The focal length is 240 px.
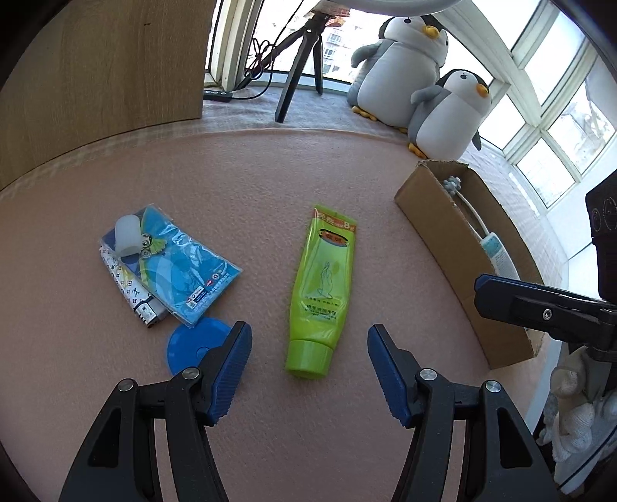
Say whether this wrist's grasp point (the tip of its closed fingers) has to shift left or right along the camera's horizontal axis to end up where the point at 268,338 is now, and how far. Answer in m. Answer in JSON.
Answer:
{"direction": "left", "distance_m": 0.028}

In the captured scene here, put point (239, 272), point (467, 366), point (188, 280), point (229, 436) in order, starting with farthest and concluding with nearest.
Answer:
1. point (467, 366)
2. point (239, 272)
3. point (188, 280)
4. point (229, 436)

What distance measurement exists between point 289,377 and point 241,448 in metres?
0.061

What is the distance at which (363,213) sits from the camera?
24.7 centimetres

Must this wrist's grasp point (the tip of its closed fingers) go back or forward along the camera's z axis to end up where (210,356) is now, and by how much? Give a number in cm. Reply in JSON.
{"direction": "back", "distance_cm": 4.5}

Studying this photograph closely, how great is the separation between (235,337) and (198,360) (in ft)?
0.158

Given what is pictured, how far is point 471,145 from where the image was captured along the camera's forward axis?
0.676 meters

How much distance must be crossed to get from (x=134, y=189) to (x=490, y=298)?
28.8 cm

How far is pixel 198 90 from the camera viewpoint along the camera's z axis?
0.736 ft

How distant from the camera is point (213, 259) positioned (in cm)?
16.6

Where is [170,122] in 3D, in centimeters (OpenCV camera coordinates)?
(-19.0, -19.3, 24.1)

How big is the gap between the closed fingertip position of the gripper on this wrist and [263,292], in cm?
5.5

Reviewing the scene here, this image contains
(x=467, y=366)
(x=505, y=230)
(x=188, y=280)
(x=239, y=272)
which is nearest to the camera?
(x=188, y=280)

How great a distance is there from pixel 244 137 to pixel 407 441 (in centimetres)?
36.0

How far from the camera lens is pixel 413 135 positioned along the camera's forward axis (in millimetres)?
370

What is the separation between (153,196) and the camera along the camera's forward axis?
181mm

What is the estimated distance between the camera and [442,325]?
0.208 metres

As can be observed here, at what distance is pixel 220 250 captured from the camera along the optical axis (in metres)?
0.178

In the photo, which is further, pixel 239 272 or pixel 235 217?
pixel 235 217

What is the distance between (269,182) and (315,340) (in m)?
0.163

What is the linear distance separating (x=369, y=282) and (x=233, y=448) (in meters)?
0.171

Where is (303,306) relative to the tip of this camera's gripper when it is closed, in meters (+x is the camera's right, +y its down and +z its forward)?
(-0.004, -0.006, 0.027)

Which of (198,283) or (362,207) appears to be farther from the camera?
(362,207)

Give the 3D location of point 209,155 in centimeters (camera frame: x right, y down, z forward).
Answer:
(-11.0, -11.9, 22.5)

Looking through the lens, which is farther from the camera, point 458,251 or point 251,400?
point 458,251

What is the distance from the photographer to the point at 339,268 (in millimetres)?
189

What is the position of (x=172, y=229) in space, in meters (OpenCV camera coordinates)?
(-0.109, -0.027, 0.166)
